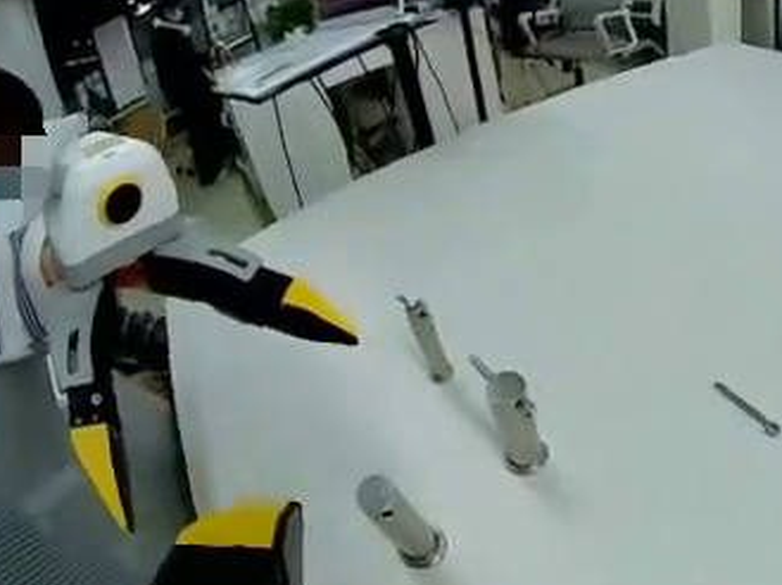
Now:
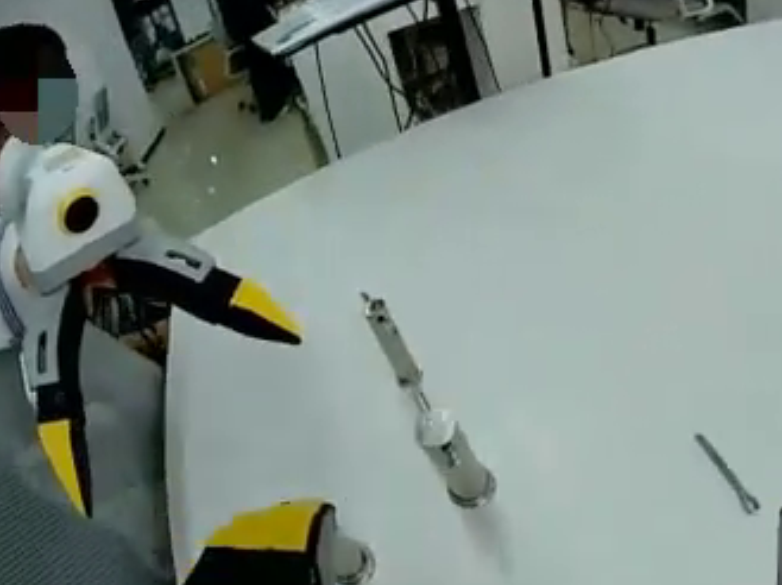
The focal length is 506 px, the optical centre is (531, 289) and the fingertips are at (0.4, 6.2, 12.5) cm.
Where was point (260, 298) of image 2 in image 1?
[313, 298]
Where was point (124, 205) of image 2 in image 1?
[168, 197]
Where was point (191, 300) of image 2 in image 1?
[236, 302]
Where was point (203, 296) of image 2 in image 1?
[250, 296]
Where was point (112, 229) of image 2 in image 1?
[155, 222]
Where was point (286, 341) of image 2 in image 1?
[340, 341]
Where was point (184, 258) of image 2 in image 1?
[228, 256]
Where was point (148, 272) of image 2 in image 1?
[189, 270]
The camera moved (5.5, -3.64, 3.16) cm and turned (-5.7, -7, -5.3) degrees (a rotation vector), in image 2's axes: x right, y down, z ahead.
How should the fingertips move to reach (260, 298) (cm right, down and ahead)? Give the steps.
Match in image 1: (313, 298)
Lens distortion: too large to triangulate
Estimated depth ≈ 25.6 cm
Right of the camera ≈ -15.3 cm
Down from the camera ≈ 0.5 cm
From the fingertips = (right, down, depth) − fingertips = (-15.3, 0.5, 25.6) − (0.4, 6.2, 12.5) = (-15.7, -5.7, 13.1) cm
Between the fingers? no
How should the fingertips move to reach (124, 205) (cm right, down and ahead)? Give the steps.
Match in image 1: (168, 197)
Lens distortion: too large to triangulate
Estimated depth ≈ 20.9 cm
Right of the camera ≈ -22.5 cm
Down from the camera ≈ -4.6 cm
From the fingertips = (right, down, depth) − fingertips = (-22.5, -4.6, 20.9) − (0.4, 6.2, 12.5) = (-22.9, -10.8, 8.4) cm
Between the fingers? no
